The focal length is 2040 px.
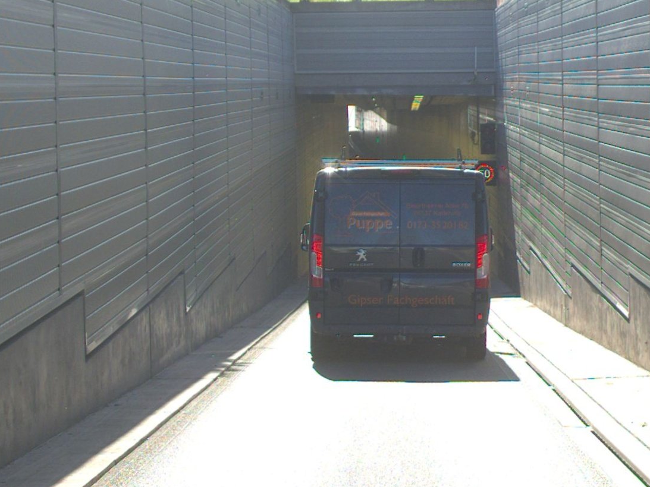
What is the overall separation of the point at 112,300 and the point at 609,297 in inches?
432

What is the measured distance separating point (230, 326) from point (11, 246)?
48.8ft

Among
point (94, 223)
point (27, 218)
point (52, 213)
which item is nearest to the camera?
point (27, 218)

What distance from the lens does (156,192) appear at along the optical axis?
18793 mm

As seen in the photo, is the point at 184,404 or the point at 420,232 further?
the point at 420,232

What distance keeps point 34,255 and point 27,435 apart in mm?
1163

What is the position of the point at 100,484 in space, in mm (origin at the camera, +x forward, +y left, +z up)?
(11739, 1283, -1373)

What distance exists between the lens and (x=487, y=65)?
49.3 meters

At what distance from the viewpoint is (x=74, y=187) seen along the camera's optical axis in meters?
14.5

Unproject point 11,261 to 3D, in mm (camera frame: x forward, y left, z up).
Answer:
(12209, 1866, -104)

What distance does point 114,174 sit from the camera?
16341 mm

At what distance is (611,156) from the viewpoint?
81.5 feet

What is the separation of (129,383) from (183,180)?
4463 millimetres

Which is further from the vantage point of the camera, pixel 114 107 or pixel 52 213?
pixel 114 107

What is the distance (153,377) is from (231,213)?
28.0ft

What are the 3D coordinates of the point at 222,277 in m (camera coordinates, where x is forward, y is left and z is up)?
(25.60, 1.28, -0.42)

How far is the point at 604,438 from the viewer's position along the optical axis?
48.6 ft

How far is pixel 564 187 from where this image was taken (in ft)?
109

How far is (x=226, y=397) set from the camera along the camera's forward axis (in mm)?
17950

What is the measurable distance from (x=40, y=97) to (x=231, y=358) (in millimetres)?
9541

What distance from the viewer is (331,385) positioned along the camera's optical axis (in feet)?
64.0

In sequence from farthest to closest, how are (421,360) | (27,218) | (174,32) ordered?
(421,360)
(174,32)
(27,218)

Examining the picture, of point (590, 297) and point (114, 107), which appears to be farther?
point (590, 297)
